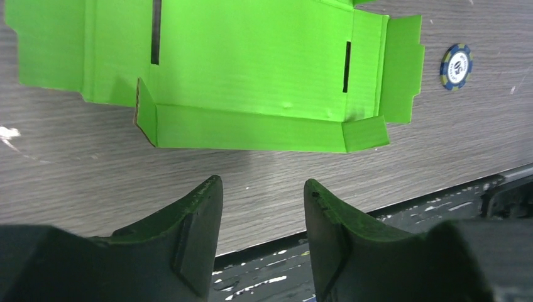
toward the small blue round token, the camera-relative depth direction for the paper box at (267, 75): farther
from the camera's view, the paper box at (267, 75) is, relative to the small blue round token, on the left.
